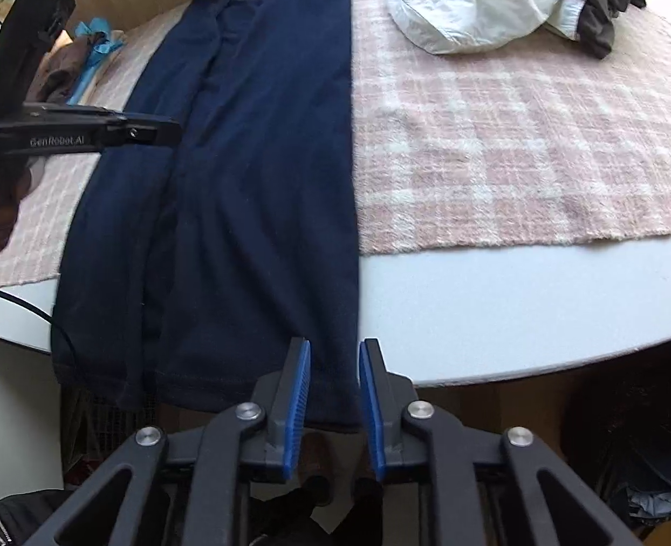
3D dist pixel [615, 227] to pixel [102, 198] (mm): 411
nearest pick (pixel [50, 271], pixel [484, 112]): pixel [484, 112]
pixel [500, 303] camera range (mm): 162
pixel [615, 227] distance from viewpoint (mm): 154
pixel [102, 198]-pixel [362, 309] closer to camera: pixel [362, 309]
pixel [362, 309] ↔ pixel [500, 303] distance (mm): 76
